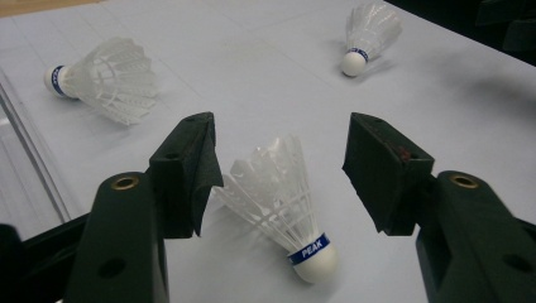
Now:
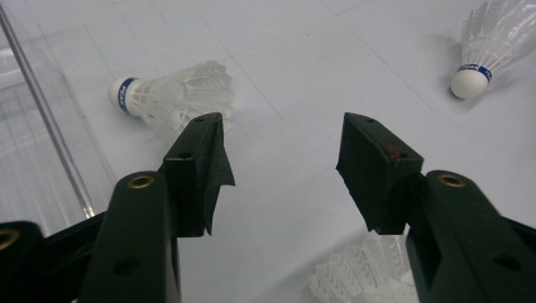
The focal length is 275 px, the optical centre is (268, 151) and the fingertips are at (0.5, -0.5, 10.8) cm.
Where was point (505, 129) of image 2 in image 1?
[389, 95]
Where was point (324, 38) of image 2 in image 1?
[238, 46]
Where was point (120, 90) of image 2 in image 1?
[53, 76]
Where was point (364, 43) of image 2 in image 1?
[272, 47]
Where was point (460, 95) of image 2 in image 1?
[350, 73]
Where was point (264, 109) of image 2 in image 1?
[186, 90]
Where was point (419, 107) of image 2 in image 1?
[317, 84]
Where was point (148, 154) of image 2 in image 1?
[79, 127]
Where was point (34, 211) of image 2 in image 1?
out of view
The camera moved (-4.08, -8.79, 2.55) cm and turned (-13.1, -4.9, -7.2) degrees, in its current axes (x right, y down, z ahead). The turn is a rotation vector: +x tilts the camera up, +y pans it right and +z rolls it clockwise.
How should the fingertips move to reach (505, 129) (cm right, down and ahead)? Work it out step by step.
Same point in image 1: (389, 95)
Lens distortion: small
With the camera's turn undone = (389, 95) rotated by (13.1, 4.9, 7.2) degrees = (440, 41)
Disparity in y = 41 - 129 = -88 px
Pixels from centre = 41 - 151 = -110 px
Depth = (focal length · move down - pixels from centre · move ahead) / disparity = (275 · (-8.79) - (-110) · 2.55) / (-88) = (-2417.25 - (-280.5)) / (-88) = -2136.75 / (-88) = 24.3 cm
Right of the camera ≈ 21.1 cm
Down from the camera ≈ -2.0 cm
From the fingertips = (right, down, depth) - fingertips = (21.1, -2.0, 24.3) - (0.5, -0.5, 10.8) = (20.6, -1.5, 13.5) cm
Would closing now pinch that exact spot? no
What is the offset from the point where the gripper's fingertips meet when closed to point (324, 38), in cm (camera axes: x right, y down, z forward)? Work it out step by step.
Same point in image 1: (238, 46)
Lens distortion: small
With the camera's turn undone = (238, 46) rotated by (13.1, 4.9, 7.2) degrees = (279, -36)
Disparity in y = -36 - 38 = -74 px
Pixels from centre = -36 - 151 = -187 px
Depth = (focal length · move down - pixels from centre · move ahead) / disparity = (275 · (-8.79) - (-187) · 2.55) / (-74) = (-2417.25 - (-476.85)) / (-74) = -1940.4 / (-74) = 26.2 cm
Right of the camera = (x - centre x) · depth / focal length = (324 - 268) · 26.2 / 275 = 5.3 cm
Down from the camera = (y - centre y) · depth / focal length = (38 - 151) · 26.2 / 275 = -10.8 cm
From the fingertips = (right, down, depth) - fingertips = (5.3, -10.8, 26.2) - (0.5, -0.5, 10.8) = (4.8, -10.3, 15.4) cm
Would closing now pinch that exact spot? no
